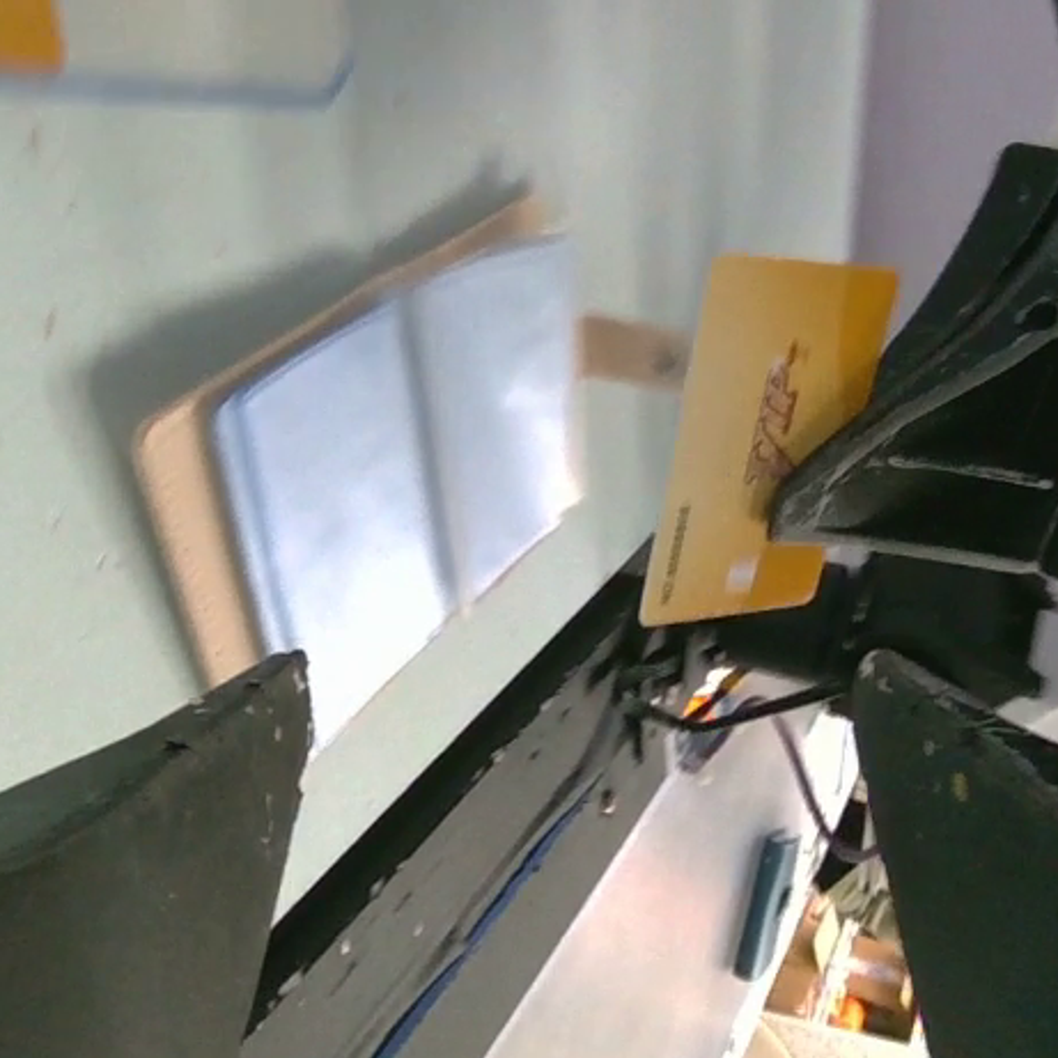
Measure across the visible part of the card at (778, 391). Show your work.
True size ≈ 8.4 cm
Edges: (731, 614), (806, 262)
Apparent size = √((806 − 731)² + (614 − 262)²) = 360 px
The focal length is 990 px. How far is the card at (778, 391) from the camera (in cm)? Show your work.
Distance from the camera = focal length × true size / apparent size = 990 × 8.4 / 360 = 23.1 cm
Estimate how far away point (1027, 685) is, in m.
0.42
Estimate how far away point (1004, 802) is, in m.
0.10
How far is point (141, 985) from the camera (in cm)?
9.3
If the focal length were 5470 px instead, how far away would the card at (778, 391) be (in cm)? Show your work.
Distance from the camera = focal length × true size / apparent size = 5470 × 8.4 / 360 = 127.6 cm
